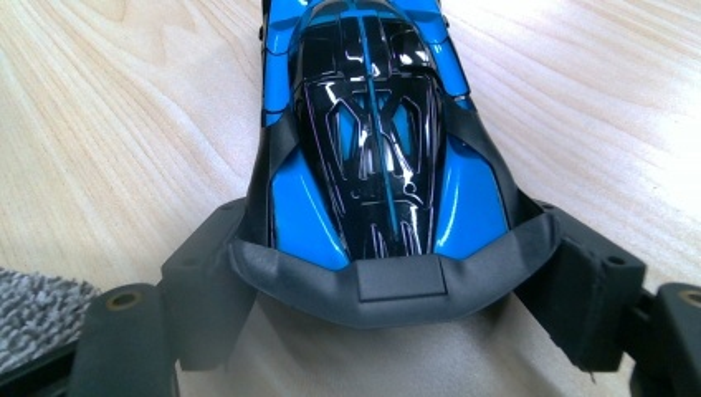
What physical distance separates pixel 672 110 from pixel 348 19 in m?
0.126

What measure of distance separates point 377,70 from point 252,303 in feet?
0.234

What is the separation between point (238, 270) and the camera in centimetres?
6.2

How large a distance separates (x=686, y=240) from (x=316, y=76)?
120 mm

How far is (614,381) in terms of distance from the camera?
0.078 meters

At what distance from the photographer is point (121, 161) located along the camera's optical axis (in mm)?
126

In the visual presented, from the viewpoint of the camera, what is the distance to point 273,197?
0.247ft

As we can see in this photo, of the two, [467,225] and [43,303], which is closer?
[467,225]

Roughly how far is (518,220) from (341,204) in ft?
0.126

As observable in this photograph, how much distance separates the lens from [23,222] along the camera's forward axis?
11.4 cm

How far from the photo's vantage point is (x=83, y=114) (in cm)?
13.7

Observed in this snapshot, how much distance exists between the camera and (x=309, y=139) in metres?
0.093

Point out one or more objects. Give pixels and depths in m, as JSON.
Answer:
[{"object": "cloth", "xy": [38, 318], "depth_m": 0.092}, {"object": "car", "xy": [372, 141], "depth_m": 0.090}]

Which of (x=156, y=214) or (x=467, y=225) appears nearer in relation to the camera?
(x=467, y=225)

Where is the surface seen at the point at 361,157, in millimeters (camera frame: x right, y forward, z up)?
(3, 89, 10)

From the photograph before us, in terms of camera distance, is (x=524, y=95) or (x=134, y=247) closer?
(x=134, y=247)

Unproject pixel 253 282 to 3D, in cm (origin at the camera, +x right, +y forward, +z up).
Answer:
(-1.6, 6.1, -1.4)

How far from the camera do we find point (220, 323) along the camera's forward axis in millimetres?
68
